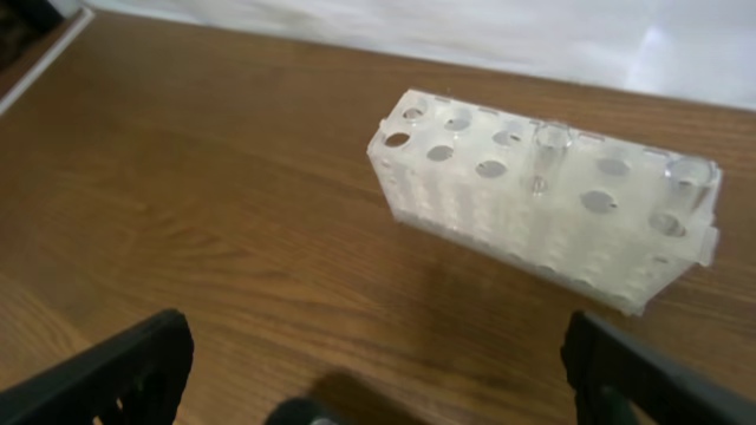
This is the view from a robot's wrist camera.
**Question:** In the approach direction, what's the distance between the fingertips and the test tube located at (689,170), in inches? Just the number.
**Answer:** 4.5

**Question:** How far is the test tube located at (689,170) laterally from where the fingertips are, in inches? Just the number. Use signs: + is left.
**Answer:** -5.8

